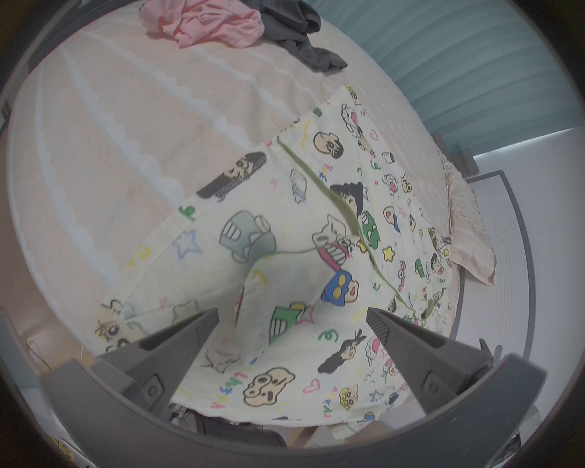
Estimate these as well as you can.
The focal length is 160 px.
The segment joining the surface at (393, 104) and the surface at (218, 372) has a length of 78 cm.
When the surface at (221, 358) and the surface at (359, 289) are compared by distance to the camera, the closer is the surface at (221, 358).
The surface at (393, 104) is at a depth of 40 cm.
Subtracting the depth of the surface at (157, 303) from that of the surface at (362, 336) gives 8 cm.
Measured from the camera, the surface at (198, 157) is 11 cm away.
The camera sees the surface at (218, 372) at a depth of 9 cm.
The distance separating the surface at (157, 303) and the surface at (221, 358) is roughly 6 cm.
